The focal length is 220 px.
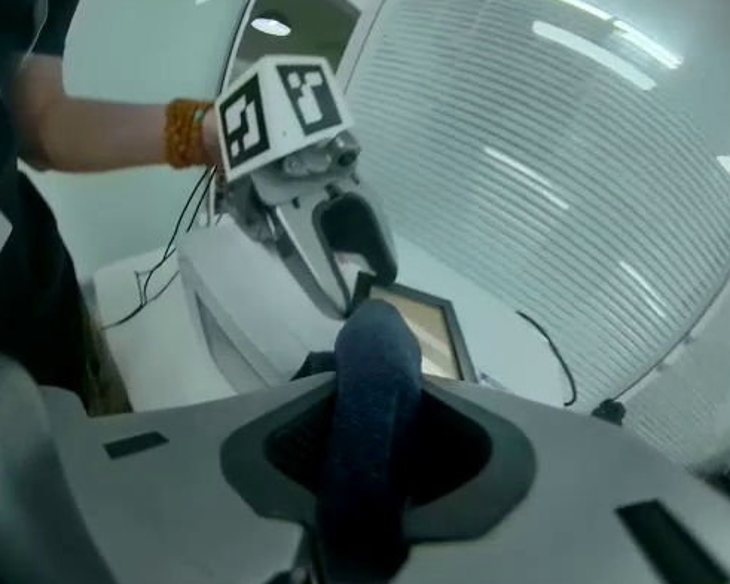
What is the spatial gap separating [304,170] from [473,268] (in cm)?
47.3

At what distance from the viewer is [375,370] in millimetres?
89

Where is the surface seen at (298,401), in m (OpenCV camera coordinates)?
(-0.024, 0.040, 0.077)

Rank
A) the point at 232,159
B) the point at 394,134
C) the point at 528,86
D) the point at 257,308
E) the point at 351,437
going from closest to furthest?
the point at 351,437, the point at 232,159, the point at 257,308, the point at 528,86, the point at 394,134

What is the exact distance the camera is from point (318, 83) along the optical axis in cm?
12.2

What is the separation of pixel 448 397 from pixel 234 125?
7.97 inches

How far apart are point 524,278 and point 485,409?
1.654 feet

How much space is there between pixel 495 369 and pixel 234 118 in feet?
1.056

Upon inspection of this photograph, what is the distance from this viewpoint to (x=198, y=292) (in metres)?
0.190

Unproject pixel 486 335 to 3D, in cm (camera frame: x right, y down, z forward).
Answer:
(14.7, 5.5, 25.0)

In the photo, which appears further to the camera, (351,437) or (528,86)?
(528,86)

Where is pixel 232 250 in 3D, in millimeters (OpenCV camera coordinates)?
(-132, -39, 206)

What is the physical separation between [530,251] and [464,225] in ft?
0.536

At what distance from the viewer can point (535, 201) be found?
0.376 m

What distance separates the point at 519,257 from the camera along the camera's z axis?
0.437m

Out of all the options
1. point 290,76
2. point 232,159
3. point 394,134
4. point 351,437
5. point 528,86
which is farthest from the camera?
point 394,134

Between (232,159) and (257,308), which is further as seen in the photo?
(257,308)

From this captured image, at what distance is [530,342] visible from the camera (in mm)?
268

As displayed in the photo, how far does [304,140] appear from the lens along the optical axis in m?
0.121

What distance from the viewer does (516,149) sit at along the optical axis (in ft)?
1.164

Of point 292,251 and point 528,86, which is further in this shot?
point 528,86

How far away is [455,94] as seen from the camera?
0.366 m

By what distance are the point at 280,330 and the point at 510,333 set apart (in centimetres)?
28.2
